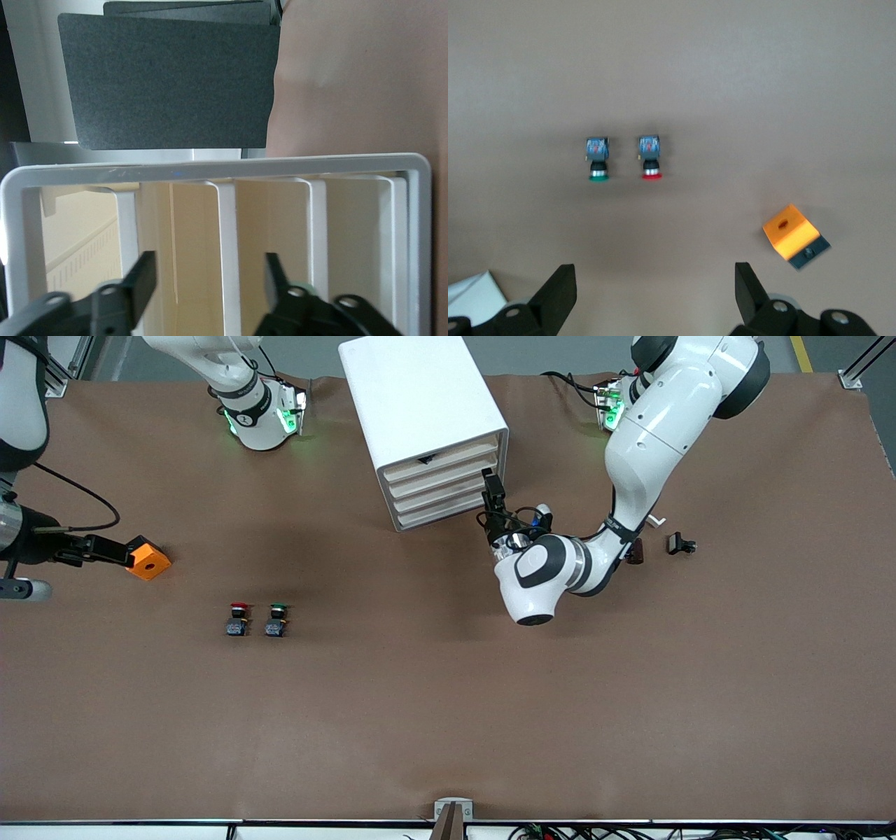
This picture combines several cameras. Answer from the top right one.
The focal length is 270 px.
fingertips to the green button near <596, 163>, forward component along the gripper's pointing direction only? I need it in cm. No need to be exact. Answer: 33
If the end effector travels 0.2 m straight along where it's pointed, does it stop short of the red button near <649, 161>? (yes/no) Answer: Yes.
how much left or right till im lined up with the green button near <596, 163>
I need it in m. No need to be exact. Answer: left by 0.12
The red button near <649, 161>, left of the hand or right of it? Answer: left
